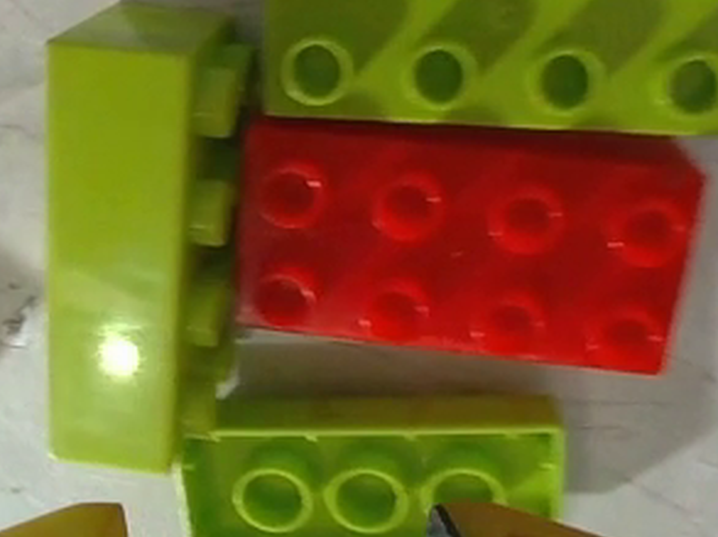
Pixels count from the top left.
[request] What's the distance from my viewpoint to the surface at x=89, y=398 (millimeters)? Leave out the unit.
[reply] 138
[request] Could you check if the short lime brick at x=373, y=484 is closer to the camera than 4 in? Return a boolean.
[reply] false
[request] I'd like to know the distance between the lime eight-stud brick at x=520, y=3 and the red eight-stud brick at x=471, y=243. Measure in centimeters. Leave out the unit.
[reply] 3.3
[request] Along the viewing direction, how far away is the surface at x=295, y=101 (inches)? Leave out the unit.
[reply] 5.1
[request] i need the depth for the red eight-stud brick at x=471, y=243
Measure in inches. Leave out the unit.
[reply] 5.4
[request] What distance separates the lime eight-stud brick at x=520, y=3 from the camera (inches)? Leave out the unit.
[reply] 4.8
